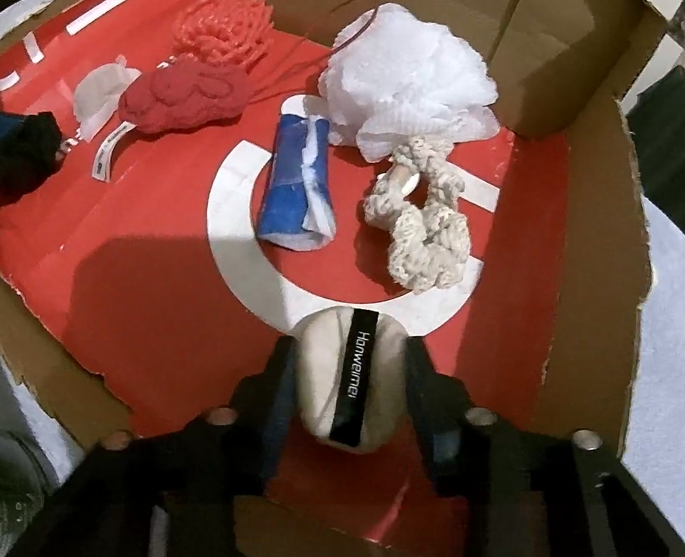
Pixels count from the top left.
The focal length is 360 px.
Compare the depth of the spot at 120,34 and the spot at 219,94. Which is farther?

The spot at 120,34 is further.

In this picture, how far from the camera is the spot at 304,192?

About 0.148 m.

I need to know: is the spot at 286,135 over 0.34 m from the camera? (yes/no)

No

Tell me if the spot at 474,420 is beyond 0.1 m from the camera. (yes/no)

No

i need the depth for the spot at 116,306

Its depth is about 0.129 m.

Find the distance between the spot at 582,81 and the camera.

0.161 m, roughly.

